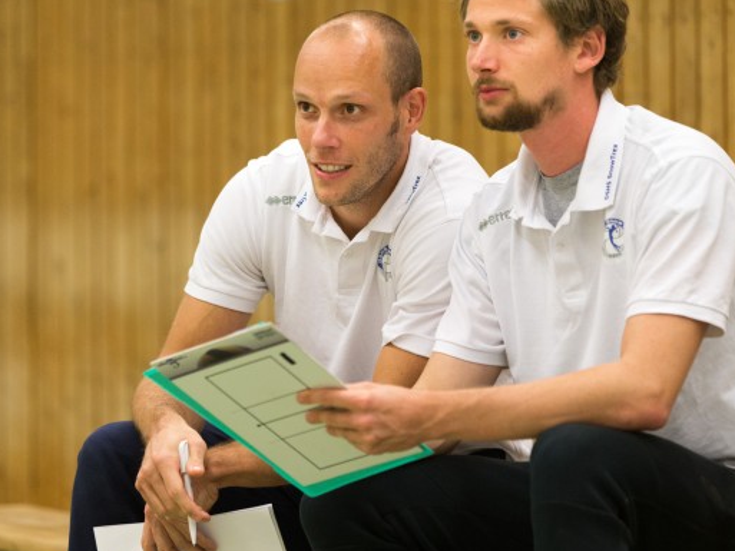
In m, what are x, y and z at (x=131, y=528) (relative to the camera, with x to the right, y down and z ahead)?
(-0.42, 0.45, 5.15)

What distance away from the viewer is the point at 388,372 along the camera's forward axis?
16.9 feet

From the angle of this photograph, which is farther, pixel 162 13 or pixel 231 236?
pixel 162 13

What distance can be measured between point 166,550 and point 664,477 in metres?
1.38

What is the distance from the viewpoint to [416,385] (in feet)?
15.8

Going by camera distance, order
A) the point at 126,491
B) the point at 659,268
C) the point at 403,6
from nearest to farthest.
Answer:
the point at 659,268 → the point at 126,491 → the point at 403,6

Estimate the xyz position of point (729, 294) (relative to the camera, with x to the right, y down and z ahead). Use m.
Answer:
(0.52, 0.03, 4.13)

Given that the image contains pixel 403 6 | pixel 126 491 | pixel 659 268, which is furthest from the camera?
pixel 403 6

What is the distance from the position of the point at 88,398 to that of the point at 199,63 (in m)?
1.41

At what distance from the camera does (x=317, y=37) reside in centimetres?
533

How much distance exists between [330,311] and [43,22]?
5546 millimetres

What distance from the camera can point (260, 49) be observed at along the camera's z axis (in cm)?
976

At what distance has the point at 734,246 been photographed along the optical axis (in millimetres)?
4189

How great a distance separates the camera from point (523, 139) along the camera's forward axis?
4.72 m

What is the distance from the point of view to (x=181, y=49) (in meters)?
10.2

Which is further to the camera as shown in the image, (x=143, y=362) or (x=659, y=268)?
(x=143, y=362)

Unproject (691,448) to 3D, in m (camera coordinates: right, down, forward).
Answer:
(0.49, 0.26, 4.38)

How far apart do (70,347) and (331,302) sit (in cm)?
530

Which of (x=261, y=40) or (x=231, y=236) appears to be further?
(x=261, y=40)

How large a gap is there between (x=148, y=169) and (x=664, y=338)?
643 cm

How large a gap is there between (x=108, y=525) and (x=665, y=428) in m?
1.27

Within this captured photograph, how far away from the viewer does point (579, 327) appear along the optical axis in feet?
15.0

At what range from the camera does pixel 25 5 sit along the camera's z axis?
11.1 m
